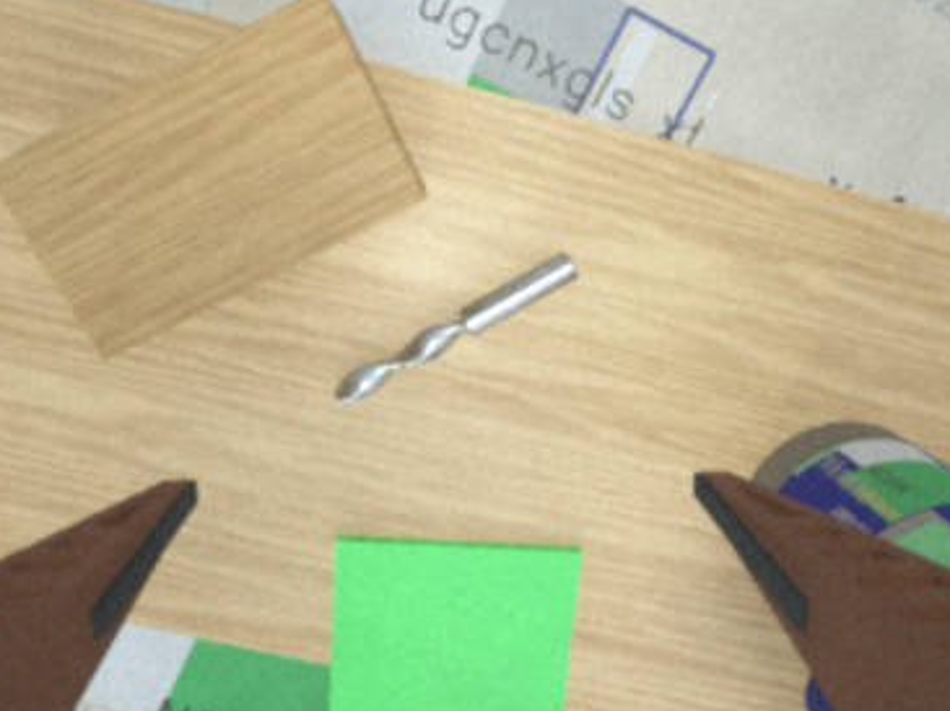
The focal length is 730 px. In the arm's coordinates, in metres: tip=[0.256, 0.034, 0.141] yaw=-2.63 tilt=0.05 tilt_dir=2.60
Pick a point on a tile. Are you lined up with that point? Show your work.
Tile: at (450, 644)
Where the gripper would land: (431, 314)
Error right in the picture ≈ 0.004 m
Error up in the picture ≈ -0.118 m
Picture right, in the arm's axes = (cos(yaw), sin(yaw)) = (cos(-2.63), sin(-2.63)) = (-0.872, -0.490)
Picture up, in the arm's axes = (-sin(yaw), cos(yaw)) = (0.490, -0.872)
Move = error right × picture right + error up × picture up = 0.004 × (-0.872, -0.490) + (-0.118) × (0.490, -0.872) = (-0.061, 0.101) m
Target = tip + move = (0.256, 0.034) + (-0.061, 0.101) = (0.195, 0.135) m
Distance to move = √((-0.061)² + 0.101²) = 0.118 m
Lined up (within 0.02 m)? 0.118 ≥ 0.02, so no
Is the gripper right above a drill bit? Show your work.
Drill bit: at (468, 320)
Where the gripper would land: (431, 314)
Error right in the picture ≈ 0.012 m
Error up in the picture ≈ 0.000 m
Picture right, in the arm's axes = (cos(yaw), sin(yaw)) = (cos(-2.63), sin(-2.63)) = (-0.872, -0.490)
Picture up, in the arm's axes = (-sin(yaw), cos(yaw)) = (0.490, -0.872)
Move = error right × picture right + error up × picture up = 0.012 × (-0.872, -0.490) + 0.000 × (0.490, -0.872) = (-0.010, -0.006) m
Target = tip + move = (0.256, 0.034) + (-0.010, -0.006) = (0.246, 0.028) m
Distance to move = √((-0.010)² + (-0.006)²) = 0.012 m
Lined up (within 0.02 m)? 0.012 < 0.02, so yes
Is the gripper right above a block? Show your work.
Block: at (211, 175)
Where the gripper would land: (431, 314)
Error right in the picture ≈ -0.053 m
Error up in the picture ≈ 0.048 m
Picture right, in the arm's axes = (cos(yaw), sin(yaw)) = (cos(-2.63), sin(-2.63)) = (-0.872, -0.490)
Picture up, in the arm's axes = (-sin(yaw), cos(yaw)) = (0.490, -0.872)
Move = error right × picture right + error up × picture up = -0.053 × (-0.872, -0.490) + 0.048 × (0.490, -0.872) = (0.070, -0.016) m
Target = tip + move = (0.256, 0.034) + (0.070, -0.016) = (0.326, 0.018) m
Distance to move = √(0.070² + (-0.016)²) = 0.072 m
Lined up (within 0.02 m)? 0.072 ≥ 0.02, so no
